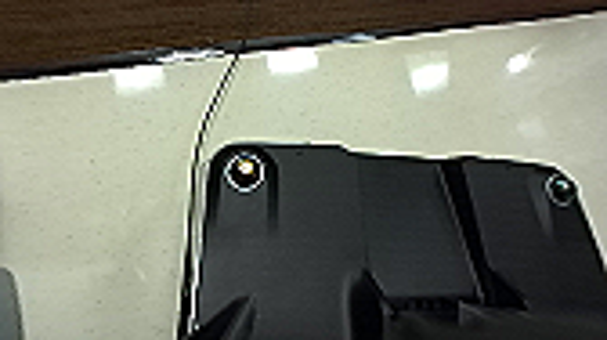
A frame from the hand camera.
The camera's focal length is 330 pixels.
Question: What is the distance between the camera and the spot at pixel (34, 19)?
Answer: 71.6cm, roughly.

Question: Depth estimate for the pale glossy floor at pixel (92, 207), please.
Answer: Approximately 65.1cm.

Question: In this picture, how far from the camera is the spot at pixel (243, 179)?
Answer: I'd estimate 44.3cm.

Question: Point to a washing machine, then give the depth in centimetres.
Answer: The camera can't see the washing machine from here.

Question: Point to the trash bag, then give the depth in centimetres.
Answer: I can't see the trash bag here.

